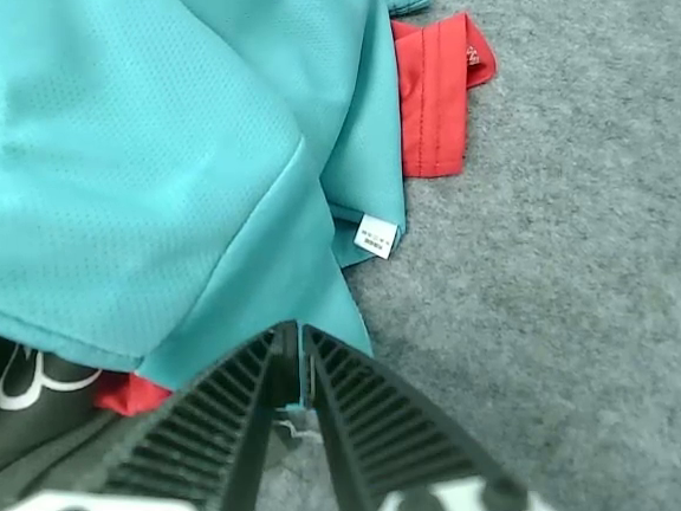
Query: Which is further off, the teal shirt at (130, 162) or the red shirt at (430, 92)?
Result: The red shirt.
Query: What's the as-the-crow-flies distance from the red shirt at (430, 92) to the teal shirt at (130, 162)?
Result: About 131mm.
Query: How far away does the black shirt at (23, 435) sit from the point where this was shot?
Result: About 138mm.
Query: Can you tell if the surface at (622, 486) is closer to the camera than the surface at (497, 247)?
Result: Yes.
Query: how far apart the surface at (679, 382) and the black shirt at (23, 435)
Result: About 211mm.
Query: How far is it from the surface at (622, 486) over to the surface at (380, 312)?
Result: About 97mm.
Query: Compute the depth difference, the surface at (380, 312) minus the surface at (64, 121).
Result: About 86mm.
